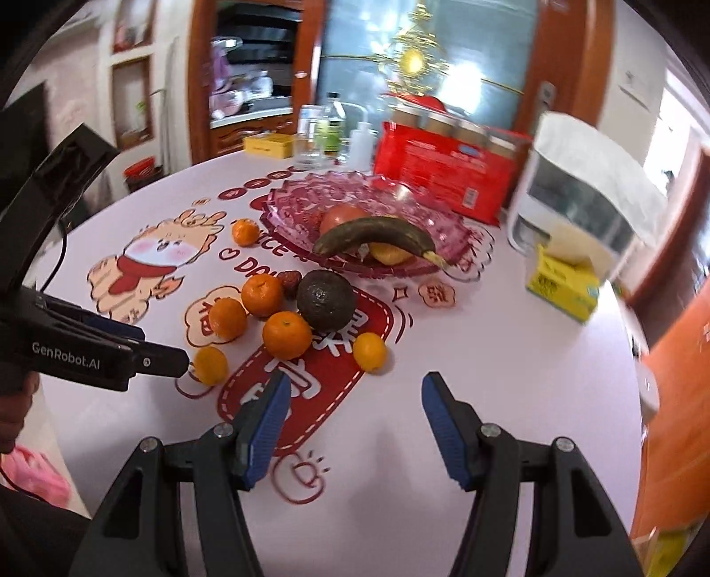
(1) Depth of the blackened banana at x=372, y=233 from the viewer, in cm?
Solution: In this image, the depth of the blackened banana at x=372, y=233 is roughly 29.4 centimeters.
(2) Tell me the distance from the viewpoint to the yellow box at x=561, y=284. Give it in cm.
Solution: The camera sees the yellow box at x=561, y=284 at a depth of 33.2 centimeters.
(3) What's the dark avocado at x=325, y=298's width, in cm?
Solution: A grasp on the dark avocado at x=325, y=298 requires a jaw opening of about 5.4 centimeters.
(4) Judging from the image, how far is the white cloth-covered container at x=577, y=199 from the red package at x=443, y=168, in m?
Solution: The distance of the white cloth-covered container at x=577, y=199 from the red package at x=443, y=168 is about 0.271 meters.
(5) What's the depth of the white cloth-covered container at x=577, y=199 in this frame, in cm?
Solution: The camera sees the white cloth-covered container at x=577, y=199 at a depth of 33.5 centimeters.
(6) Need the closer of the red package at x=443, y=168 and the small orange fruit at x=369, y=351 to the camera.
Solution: Comparing how far the red package at x=443, y=168 and the small orange fruit at x=369, y=351 are from the camera, the nearer is the small orange fruit.
